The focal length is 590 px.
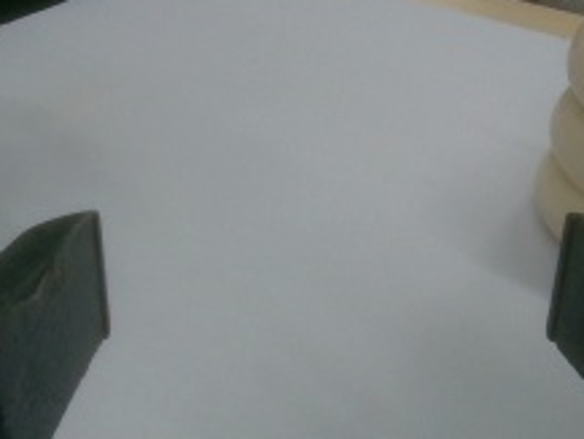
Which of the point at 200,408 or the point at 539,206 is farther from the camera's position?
the point at 539,206

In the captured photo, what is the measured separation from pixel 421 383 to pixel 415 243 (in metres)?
0.076

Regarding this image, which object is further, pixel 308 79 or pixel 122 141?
pixel 308 79

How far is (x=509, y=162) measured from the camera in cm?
32.6

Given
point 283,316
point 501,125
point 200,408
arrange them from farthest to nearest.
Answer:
point 501,125
point 283,316
point 200,408

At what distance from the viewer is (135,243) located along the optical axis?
292 mm

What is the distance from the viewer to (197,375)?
0.234 m

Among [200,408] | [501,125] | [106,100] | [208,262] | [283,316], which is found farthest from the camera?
[106,100]

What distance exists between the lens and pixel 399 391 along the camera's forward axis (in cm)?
22.4

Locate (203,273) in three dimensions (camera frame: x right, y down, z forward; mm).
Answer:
(-42, 25, 275)

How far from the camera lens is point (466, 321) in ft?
0.809

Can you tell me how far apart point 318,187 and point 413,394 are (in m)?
0.130

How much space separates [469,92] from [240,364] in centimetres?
24.5

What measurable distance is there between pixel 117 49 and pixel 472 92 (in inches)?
10.71

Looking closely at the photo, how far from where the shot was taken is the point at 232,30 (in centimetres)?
47.2

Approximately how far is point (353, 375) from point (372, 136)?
0.166m

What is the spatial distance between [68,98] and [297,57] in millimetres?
167

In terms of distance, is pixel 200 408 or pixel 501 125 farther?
pixel 501 125

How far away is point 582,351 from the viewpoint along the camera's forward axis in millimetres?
95

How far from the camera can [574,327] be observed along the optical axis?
0.319 feet

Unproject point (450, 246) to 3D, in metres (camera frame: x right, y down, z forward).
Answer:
(0.075, 0.013, 0.280)

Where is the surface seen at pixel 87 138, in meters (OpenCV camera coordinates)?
(-0.129, -0.051, 0.364)

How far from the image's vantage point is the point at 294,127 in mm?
363
